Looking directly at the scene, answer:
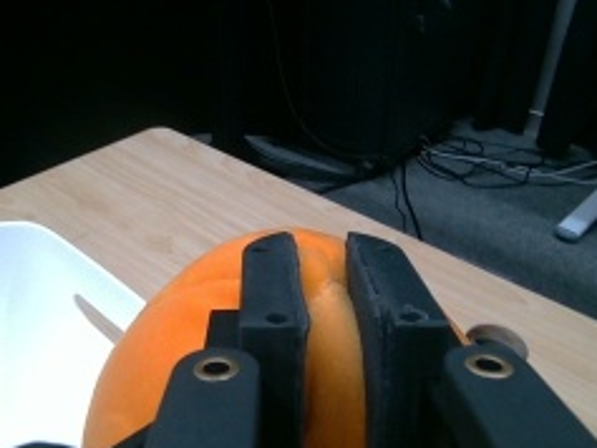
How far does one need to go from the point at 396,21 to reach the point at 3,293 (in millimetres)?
1435

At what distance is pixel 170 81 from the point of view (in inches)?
69.13

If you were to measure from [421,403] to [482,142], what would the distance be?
7.416ft

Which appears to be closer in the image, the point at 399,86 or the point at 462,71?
the point at 399,86

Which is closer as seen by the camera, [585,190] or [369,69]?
[369,69]

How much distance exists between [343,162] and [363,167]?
2.85 inches

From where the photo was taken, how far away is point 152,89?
5.626ft

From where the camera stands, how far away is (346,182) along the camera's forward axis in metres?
1.901

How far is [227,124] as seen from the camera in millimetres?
1810

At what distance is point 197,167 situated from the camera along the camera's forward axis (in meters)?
0.694

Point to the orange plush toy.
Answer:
(172, 341)

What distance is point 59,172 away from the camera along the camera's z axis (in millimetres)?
676

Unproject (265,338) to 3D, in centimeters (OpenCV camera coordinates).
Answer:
(-0.5, 1.6, 7.5)

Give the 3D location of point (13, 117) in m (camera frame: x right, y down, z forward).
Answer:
(-0.755, -0.284, 1.417)

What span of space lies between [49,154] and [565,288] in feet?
4.840

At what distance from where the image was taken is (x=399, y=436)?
7.9 centimetres

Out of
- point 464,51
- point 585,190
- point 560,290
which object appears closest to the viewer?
point 560,290

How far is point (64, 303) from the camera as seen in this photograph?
34.1 cm
